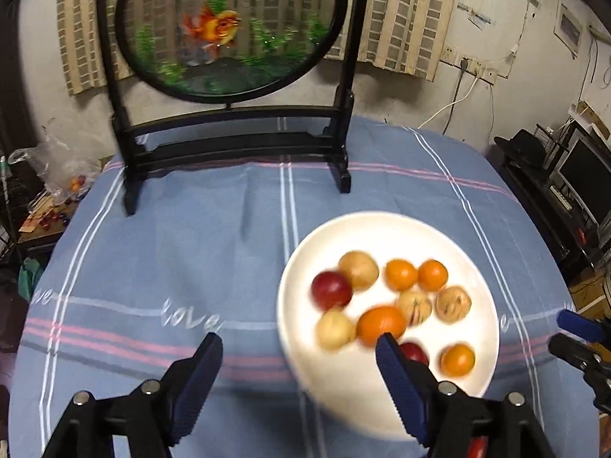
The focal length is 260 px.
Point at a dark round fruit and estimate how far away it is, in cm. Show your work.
Location: (332, 290)
Edge pixels: (311, 294), (351, 285)
Apparent size = √((351 − 311)² + (294 − 285)²) = 41 px
True size ≈ 3.8 cm
Distance = focal length × true size / apparent size = 260 × 3.8 / 41 = 24.1 cm
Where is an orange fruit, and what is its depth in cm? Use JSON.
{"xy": [386, 318], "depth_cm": 21.5}
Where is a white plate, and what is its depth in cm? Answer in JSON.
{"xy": [344, 379], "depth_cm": 22.2}
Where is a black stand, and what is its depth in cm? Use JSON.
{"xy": [299, 144], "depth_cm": 38.2}
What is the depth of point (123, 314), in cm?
23.9
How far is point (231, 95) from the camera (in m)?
0.294
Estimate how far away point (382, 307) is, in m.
0.223
